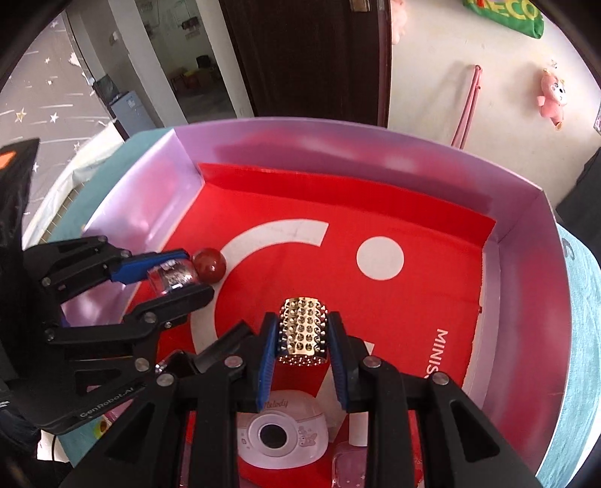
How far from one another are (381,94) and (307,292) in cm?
75.0

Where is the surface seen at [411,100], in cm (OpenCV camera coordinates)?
(49.1, -71.2, 74.9)

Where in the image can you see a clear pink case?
(349, 467)

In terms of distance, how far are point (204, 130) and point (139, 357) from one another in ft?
0.580

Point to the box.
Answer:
(526, 300)

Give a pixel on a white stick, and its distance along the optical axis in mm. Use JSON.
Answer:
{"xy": [358, 428], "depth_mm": 87}

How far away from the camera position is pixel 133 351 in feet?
0.261

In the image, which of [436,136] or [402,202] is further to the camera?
[436,136]

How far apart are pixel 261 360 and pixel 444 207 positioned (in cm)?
13.8

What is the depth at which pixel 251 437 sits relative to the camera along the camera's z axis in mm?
86

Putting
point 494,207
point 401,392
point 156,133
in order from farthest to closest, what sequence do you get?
1. point 156,133
2. point 494,207
3. point 401,392

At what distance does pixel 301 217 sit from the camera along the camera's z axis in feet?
0.561

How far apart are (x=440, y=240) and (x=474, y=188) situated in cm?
4.5

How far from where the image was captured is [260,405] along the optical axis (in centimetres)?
6.7

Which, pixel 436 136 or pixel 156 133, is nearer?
pixel 156 133

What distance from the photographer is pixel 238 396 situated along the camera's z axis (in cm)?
6.6

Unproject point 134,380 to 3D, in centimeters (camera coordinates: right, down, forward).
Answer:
(-7.0, 5.0, 6.8)

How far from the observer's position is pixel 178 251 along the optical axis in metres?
0.144

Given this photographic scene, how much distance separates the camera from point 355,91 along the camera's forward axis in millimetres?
618

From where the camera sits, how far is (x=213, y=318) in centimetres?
14.5

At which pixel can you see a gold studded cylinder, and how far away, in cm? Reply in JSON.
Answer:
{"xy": [302, 329], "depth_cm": 10.4}
